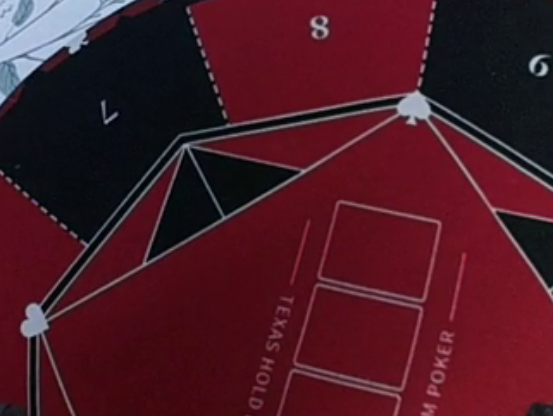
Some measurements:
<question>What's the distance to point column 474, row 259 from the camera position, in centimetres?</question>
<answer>23.5 centimetres.</answer>
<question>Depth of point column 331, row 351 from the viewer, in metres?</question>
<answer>0.234 metres.</answer>
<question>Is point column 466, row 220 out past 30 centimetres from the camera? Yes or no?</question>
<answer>No.</answer>
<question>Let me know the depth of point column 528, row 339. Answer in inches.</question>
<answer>8.7 inches.</answer>
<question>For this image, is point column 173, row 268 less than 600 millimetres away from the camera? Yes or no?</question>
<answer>Yes.</answer>
